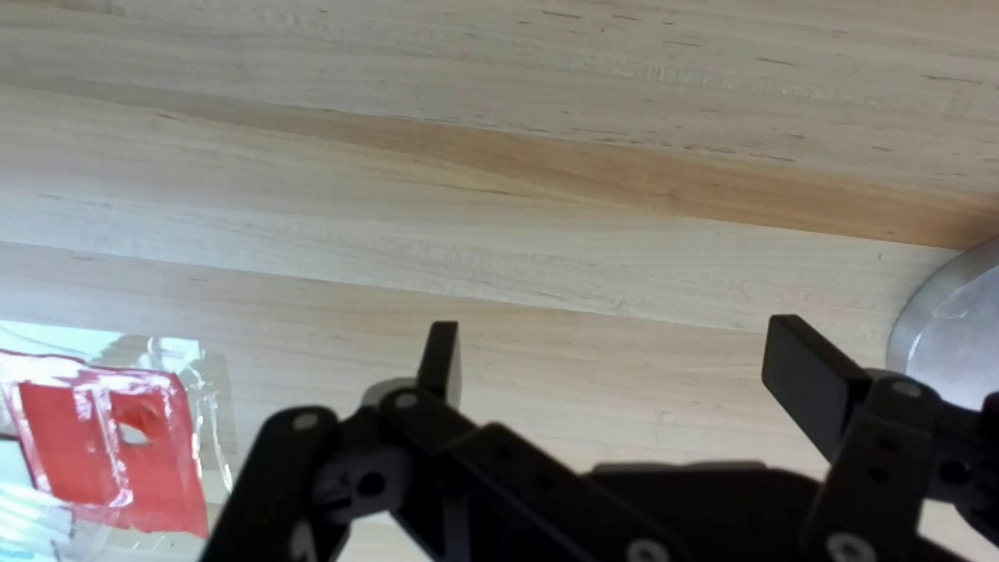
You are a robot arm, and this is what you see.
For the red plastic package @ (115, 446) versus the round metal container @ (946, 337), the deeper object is the red plastic package.
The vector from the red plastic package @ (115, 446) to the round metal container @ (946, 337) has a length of 54.3 cm.
